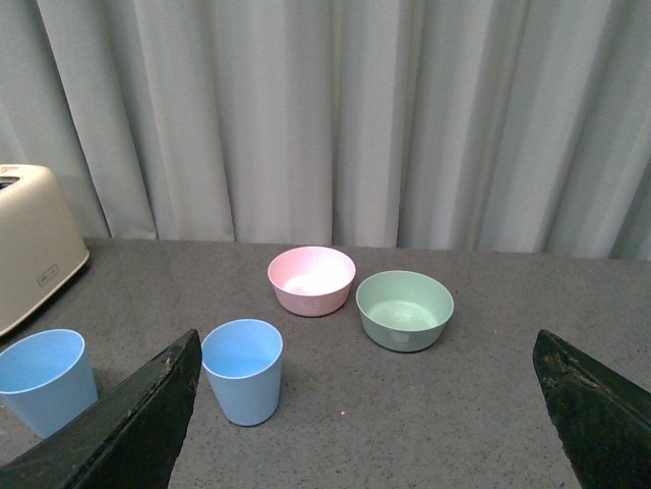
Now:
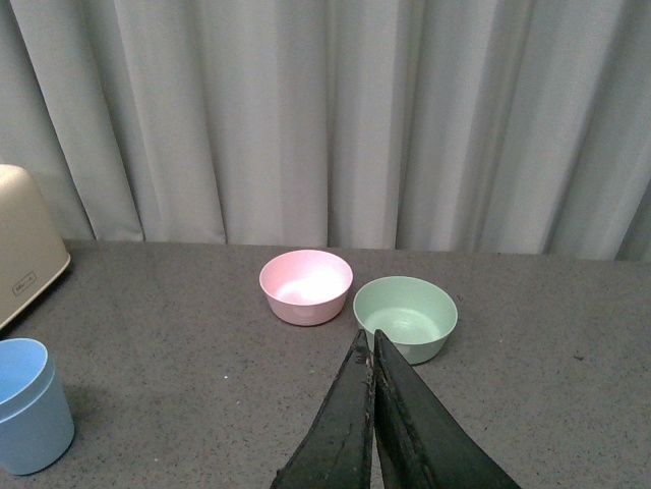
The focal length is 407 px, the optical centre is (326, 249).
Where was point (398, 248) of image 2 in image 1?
[399, 246]
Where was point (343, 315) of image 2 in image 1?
[346, 307]
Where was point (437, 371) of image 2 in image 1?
[435, 358]
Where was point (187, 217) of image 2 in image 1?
[199, 216]
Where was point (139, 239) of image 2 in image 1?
[153, 237]
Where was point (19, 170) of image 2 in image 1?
[44, 170]
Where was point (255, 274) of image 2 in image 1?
[263, 269]
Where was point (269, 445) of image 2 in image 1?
[276, 422]
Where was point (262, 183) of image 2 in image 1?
[270, 184]
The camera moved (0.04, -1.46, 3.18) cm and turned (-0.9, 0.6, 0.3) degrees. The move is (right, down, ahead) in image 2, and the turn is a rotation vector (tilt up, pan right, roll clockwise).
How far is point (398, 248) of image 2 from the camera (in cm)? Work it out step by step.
Match in image 1: (399, 246)
Lens distortion: small
Without the rotation = (399, 246) rotated by (0.9, -0.6, -0.3) degrees = (395, 239)
Disparity in y = 239 - 248 = -9 px, too small to triangulate
Depth ≈ 70.4 cm
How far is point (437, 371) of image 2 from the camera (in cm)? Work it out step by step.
Match in image 1: (435, 358)
Lens distortion: small
Without the rotation = (435, 358) rotated by (0.9, -0.6, -0.3) degrees = (431, 350)
Disparity in y = 350 - 371 = -21 px
Pixels from centre = 350 - 249 = 101 px
Depth = (focal length · move down - pixels from centre · move ahead) / disparity = (407 · (-1.46) - 101 · 3.18) / (-21) = (-594.22 - 321.18) / (-21) = -915.4 / (-21) = 43.6 cm
